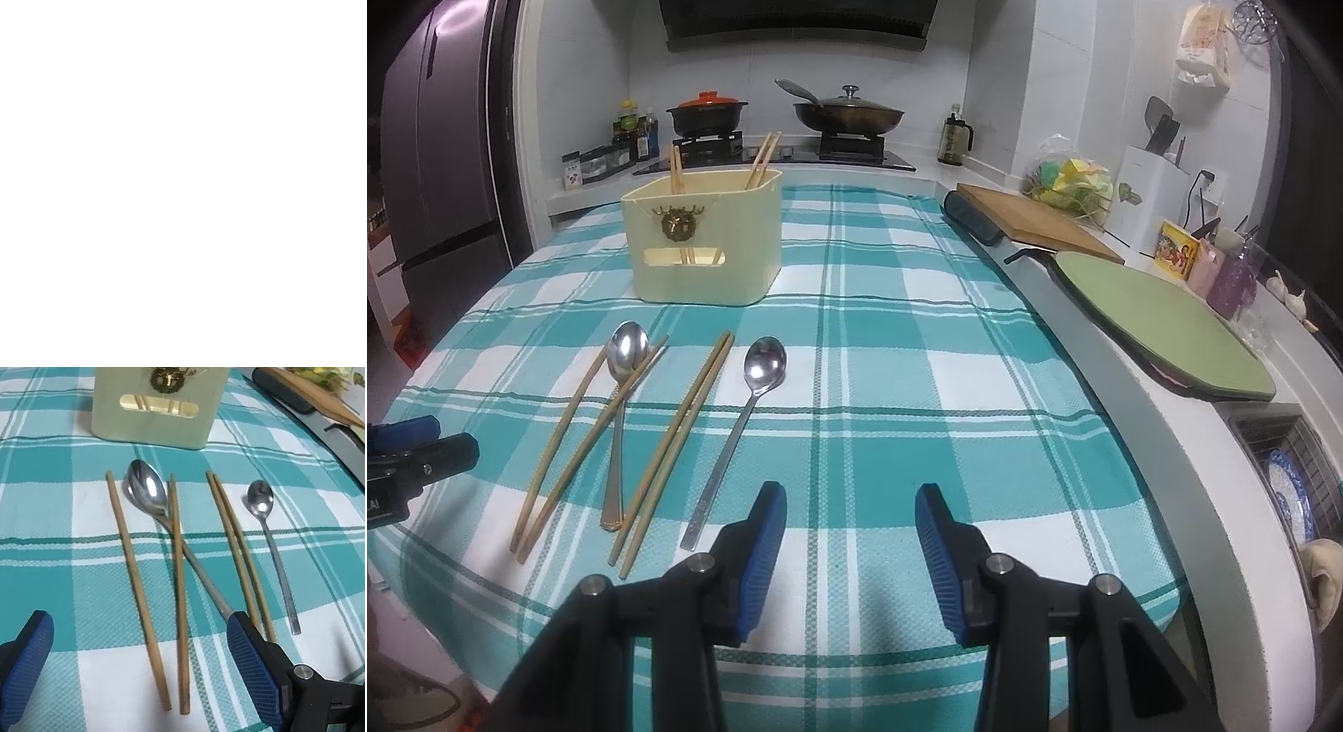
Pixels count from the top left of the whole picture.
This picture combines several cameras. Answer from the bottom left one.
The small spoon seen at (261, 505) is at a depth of 11.7 inches.
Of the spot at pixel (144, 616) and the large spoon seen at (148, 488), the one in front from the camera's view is the spot at pixel (144, 616).
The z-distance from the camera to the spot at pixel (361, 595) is 10.8 inches.
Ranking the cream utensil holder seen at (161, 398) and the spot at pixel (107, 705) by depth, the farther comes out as the cream utensil holder seen at (161, 398).
